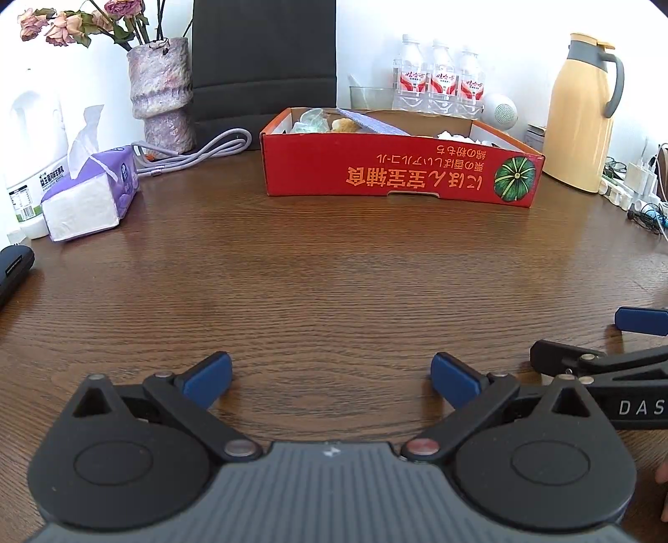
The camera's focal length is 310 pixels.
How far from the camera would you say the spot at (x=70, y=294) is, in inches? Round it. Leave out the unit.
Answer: 8
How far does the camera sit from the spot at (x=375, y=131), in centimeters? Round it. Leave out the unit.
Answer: 34
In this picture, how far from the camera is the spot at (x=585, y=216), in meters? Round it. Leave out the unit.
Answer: 0.33
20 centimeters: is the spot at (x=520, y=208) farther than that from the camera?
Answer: Yes.
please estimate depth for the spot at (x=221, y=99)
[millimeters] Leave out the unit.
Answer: 445
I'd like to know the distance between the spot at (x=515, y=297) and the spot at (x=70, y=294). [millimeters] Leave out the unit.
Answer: 355
